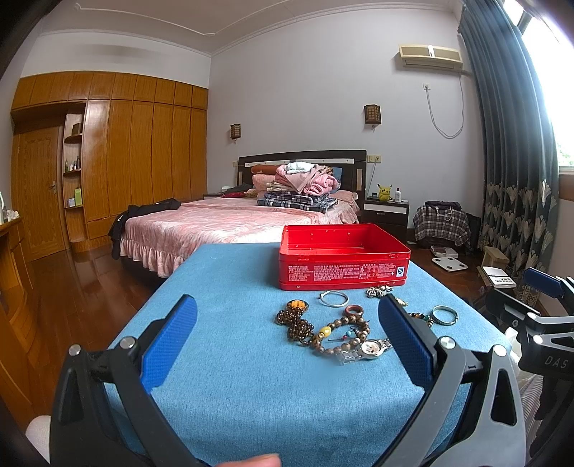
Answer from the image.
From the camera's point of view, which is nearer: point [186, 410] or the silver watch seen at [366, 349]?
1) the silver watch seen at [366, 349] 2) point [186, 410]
2) point [186, 410]
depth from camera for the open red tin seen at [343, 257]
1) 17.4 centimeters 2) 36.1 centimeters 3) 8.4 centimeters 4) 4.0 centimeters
2) 36.1 centimeters
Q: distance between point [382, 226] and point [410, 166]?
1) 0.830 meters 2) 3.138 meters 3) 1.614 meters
1) 0.830 meters
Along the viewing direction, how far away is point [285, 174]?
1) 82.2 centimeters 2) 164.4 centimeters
2) 164.4 centimeters
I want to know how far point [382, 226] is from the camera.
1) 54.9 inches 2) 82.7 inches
2) 82.7 inches
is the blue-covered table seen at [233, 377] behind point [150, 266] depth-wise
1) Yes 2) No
2) No
